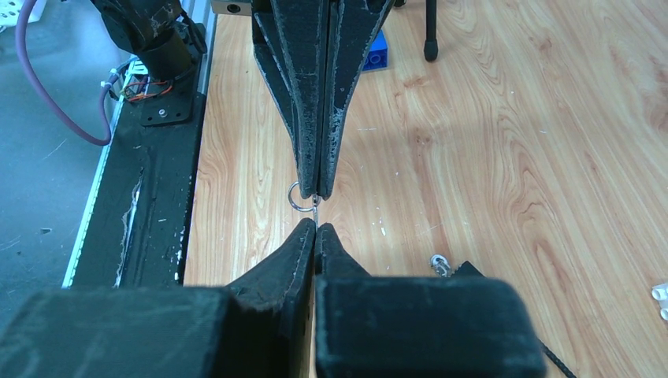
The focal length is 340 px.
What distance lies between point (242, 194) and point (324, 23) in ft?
0.997

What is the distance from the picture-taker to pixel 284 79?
14.5 cm

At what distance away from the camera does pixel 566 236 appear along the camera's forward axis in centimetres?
32.6

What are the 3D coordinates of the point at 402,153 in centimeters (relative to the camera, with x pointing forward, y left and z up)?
(39.1, -8.3, 3.8)

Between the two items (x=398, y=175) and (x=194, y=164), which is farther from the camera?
(x=194, y=164)

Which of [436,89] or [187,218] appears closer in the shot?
[187,218]

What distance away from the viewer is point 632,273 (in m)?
0.304

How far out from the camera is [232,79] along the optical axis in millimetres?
482

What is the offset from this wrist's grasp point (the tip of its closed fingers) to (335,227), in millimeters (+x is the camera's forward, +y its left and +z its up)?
(209, -12, -24)

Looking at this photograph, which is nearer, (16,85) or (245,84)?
(245,84)

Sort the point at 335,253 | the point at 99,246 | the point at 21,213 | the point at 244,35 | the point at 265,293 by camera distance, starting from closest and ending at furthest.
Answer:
the point at 265,293
the point at 335,253
the point at 99,246
the point at 21,213
the point at 244,35

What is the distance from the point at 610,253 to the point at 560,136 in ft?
0.446

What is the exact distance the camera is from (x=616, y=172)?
1.152 feet

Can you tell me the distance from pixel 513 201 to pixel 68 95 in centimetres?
62.4

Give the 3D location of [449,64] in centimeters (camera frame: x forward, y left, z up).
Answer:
(44.8, -15.8, 16.4)

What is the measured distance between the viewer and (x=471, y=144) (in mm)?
387

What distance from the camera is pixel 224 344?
0.139 ft

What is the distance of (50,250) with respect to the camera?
38.0 cm

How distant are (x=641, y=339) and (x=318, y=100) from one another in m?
0.346

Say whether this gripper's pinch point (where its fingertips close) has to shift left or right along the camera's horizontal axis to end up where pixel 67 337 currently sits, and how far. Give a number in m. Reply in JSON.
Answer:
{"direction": "left", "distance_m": 0.019}

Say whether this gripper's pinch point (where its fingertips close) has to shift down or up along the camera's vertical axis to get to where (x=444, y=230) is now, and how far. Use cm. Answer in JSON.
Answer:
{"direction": "down", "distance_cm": 2.6}

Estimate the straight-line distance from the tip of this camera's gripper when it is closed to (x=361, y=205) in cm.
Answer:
22.0

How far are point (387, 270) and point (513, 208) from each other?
145 millimetres

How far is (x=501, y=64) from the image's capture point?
0.438 metres

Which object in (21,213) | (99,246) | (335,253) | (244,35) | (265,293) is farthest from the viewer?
(244,35)

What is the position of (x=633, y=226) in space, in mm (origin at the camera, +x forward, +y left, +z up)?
(323, -293, -38)

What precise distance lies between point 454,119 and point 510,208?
0.125 meters
